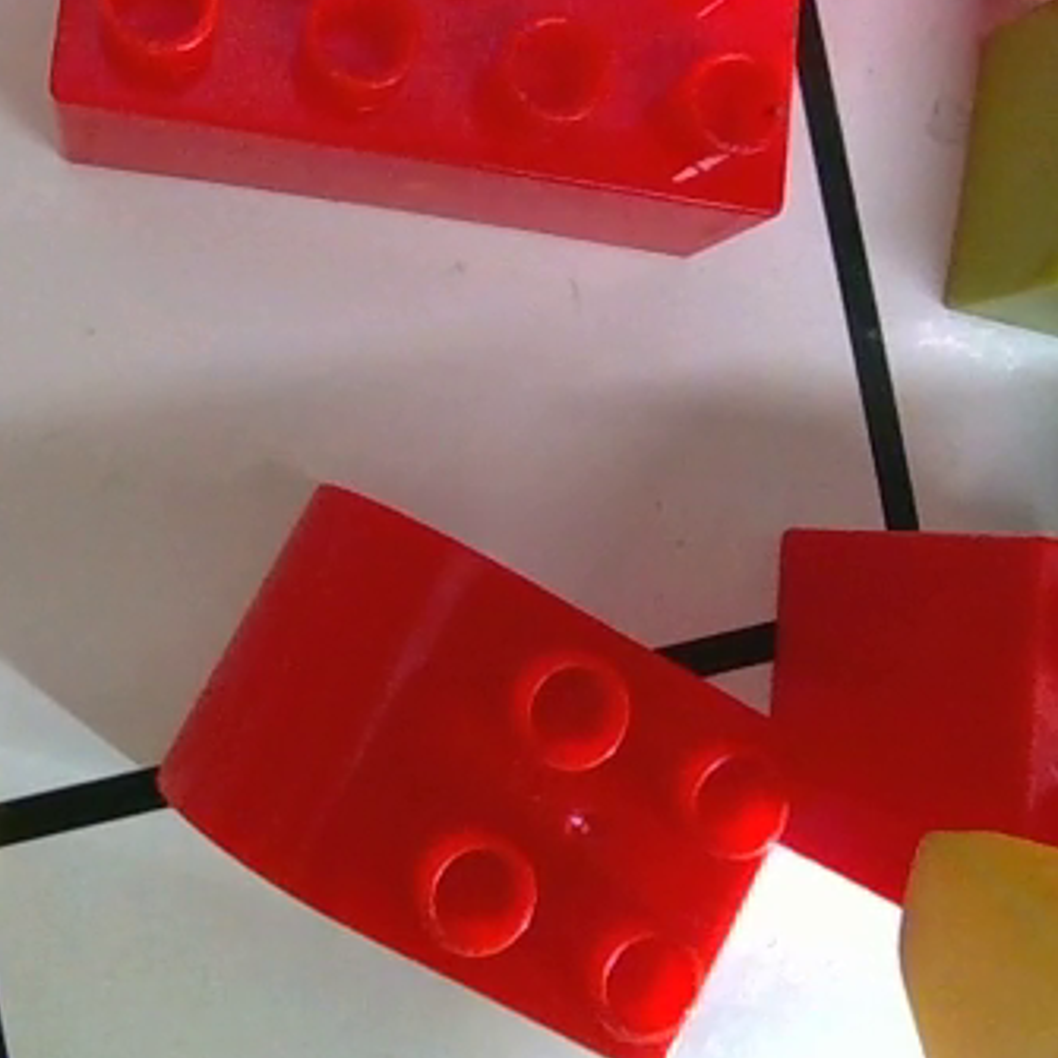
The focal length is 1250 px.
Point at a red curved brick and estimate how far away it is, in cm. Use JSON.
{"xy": [478, 778], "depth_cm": 9.6}
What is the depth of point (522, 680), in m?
0.10
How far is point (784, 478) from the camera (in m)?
0.13
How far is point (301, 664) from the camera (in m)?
0.10
